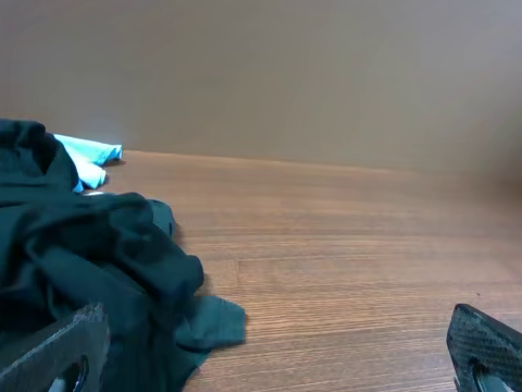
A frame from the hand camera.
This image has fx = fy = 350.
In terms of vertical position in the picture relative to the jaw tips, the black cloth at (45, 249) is further up.
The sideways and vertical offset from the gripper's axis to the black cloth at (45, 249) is 0.138 metres to the left and 0.046 metres down.
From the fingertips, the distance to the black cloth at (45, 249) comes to 0.177 metres.
